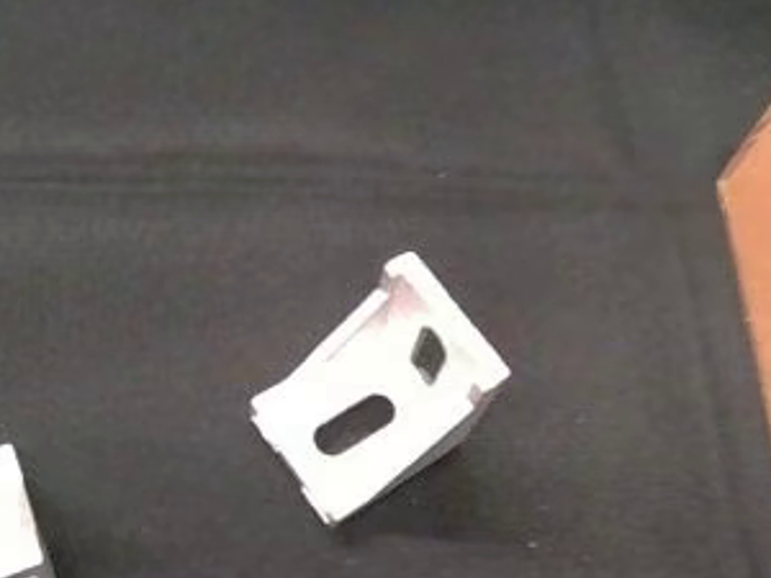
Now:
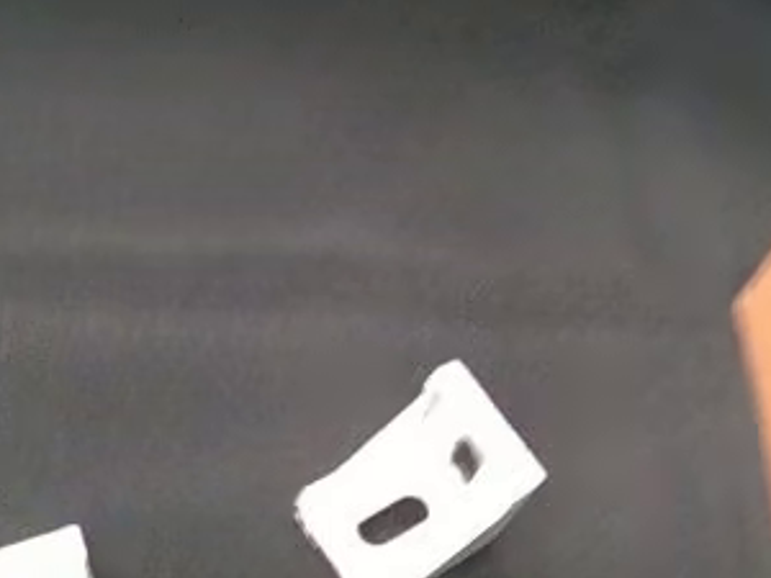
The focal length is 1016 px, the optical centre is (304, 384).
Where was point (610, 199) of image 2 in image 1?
[581, 80]
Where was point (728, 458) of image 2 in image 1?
[710, 349]
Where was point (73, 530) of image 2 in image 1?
[7, 449]
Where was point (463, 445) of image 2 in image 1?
[425, 343]
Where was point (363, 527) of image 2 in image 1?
[321, 434]
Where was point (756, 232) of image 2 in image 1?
[737, 112]
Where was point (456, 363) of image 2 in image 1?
[410, 255]
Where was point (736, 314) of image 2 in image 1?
[718, 196]
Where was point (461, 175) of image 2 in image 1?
[421, 59]
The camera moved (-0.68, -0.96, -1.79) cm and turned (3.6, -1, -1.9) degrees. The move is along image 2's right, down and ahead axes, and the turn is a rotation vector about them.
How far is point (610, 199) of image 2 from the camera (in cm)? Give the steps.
Match in image 1: (581, 80)
Lens distortion: small
Without the rotation = (581, 80) rotated by (-3.6, 1, 1.9) degrees = (604, 156)
Disparity in y = 156 - 199 = -43 px
Pixels from centre = 156 - 384 = -228 px
Depth = (focal length · move down - pixels from centre · move ahead) / disparity = (1016 · (-0.96) - (-228) · (-1.79)) / (-43) = (-975.36 - 408.12) / (-43) = -1383.48 / (-43) = 32.2 cm
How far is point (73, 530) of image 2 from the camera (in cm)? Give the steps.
Match in image 1: (7, 449)
Lens distortion: small
Without the rotation = (7, 449) rotated by (-3.6, 1, 1.9) degrees = (21, 503)
Disparity in x = 21 - 73 = -52 px
Pixels from centre = 21 - 304 = -283 px
Depth = (focal length · move right - pixels from centre · move ahead) / disparity = (1016 · (-0.68) - (-283) · (-1.79)) / (-52) = (-690.88 - 506.57) / (-52) = -1197.45 / (-52) = 23.0 cm
